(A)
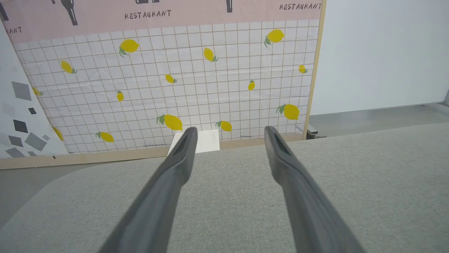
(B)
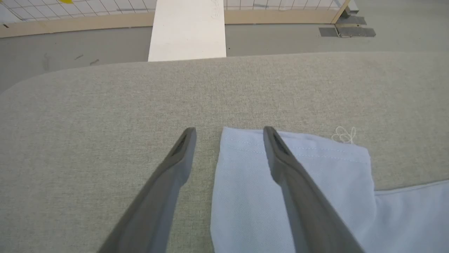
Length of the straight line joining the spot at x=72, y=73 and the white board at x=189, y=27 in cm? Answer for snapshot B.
38.1 cm
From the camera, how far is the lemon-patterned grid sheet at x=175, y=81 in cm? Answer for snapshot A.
74.9 cm
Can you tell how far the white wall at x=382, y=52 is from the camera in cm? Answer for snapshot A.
96.2 cm
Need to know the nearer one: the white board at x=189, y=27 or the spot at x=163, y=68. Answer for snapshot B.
the spot at x=163, y=68
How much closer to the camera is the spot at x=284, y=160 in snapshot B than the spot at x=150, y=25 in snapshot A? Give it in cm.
56.6 cm
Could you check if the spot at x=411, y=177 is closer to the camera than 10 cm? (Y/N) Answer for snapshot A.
N
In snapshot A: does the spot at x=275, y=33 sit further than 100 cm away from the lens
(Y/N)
N
